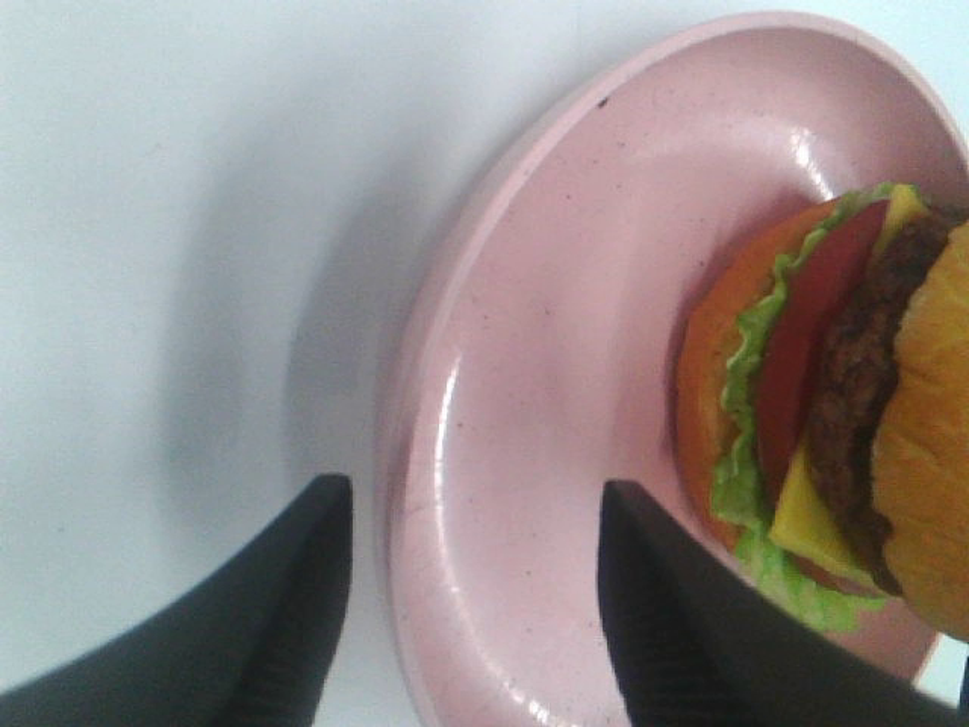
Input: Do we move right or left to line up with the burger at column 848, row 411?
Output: The answer is right.
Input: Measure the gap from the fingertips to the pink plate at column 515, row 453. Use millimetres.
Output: The gap is 39 mm.
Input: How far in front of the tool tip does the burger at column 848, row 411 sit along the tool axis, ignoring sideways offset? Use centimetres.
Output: Still 3.7 cm.
